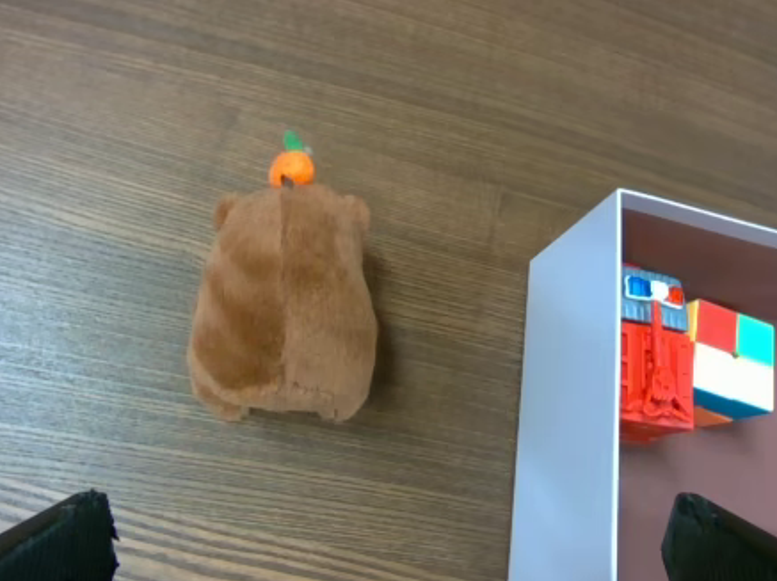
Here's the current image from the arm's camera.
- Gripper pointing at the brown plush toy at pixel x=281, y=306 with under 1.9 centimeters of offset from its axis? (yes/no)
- No
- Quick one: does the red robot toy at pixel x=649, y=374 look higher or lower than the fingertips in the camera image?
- The red robot toy at pixel x=649, y=374 is higher in the camera image.
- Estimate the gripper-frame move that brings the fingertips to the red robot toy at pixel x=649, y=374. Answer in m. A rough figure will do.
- You'd move 0.12 meters right, 0.07 meters down and 0.15 meters forward.
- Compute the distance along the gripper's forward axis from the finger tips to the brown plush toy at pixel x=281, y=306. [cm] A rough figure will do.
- 13 centimeters forward.
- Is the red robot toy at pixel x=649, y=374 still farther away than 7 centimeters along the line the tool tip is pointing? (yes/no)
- Yes
